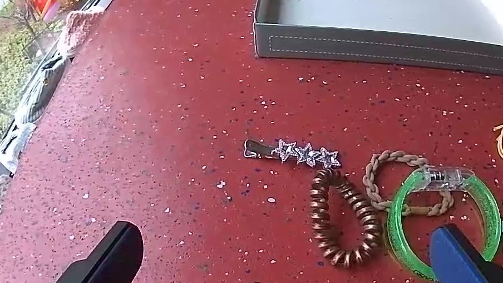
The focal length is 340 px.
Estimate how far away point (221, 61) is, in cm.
29.3
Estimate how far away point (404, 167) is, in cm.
22.3
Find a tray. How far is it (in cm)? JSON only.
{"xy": [353, 2], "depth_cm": 35.1}
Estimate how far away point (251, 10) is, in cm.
34.9
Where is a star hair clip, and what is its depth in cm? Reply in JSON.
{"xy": [285, 150], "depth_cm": 22.2}
